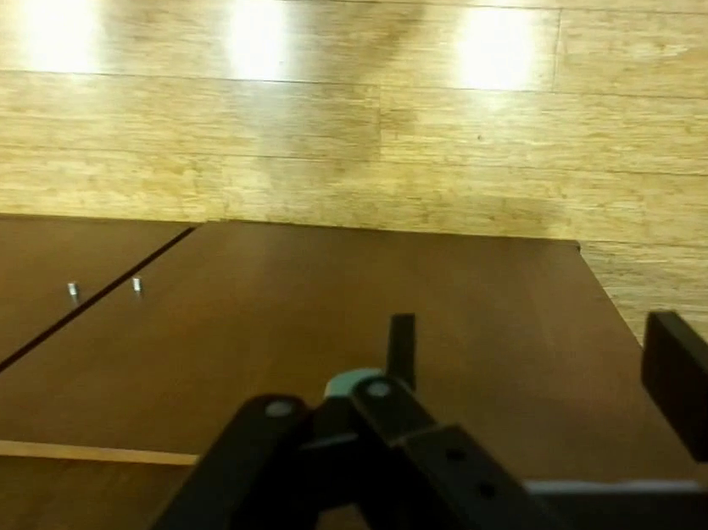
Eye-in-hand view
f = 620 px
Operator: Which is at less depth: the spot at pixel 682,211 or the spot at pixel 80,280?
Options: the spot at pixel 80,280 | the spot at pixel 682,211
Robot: the spot at pixel 80,280
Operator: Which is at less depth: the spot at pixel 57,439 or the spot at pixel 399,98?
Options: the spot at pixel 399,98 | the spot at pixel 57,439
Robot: the spot at pixel 57,439
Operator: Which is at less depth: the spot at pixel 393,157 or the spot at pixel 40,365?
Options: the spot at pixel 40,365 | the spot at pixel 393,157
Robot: the spot at pixel 40,365
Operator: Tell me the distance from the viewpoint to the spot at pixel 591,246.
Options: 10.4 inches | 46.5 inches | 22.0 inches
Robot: 46.5 inches
